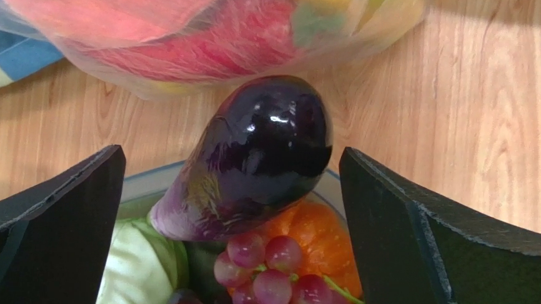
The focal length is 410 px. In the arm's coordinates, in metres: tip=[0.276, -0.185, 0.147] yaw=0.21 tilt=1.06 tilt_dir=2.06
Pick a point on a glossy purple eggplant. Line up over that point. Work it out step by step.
Glossy purple eggplant: at (256, 154)
Going straight down, the gripper lands at: (232, 162)
Error right in the image ≈ 0.017 m
Error up in the image ≈ 0.002 m
Image right, in the arm's axes = (cos(yaw), sin(yaw)) = (cos(0.21), sin(0.21)) = (0.978, 0.208)
Image up, in the arm's axes = (-sin(yaw), cos(yaw)) = (-0.208, 0.978)
Move = error right × image right + error up × image up = 0.017 × (0.978, 0.208) + 0.002 × (-0.208, 0.978) = (0.016, 0.005) m
New position = tip + move = (0.276, -0.185) + (0.016, 0.005) = (0.292, -0.180) m
Length of the move = √(0.016² + 0.005²) = 0.017 m
Lined up already (within 0.02 m)? 0.017 < 0.02, so yes
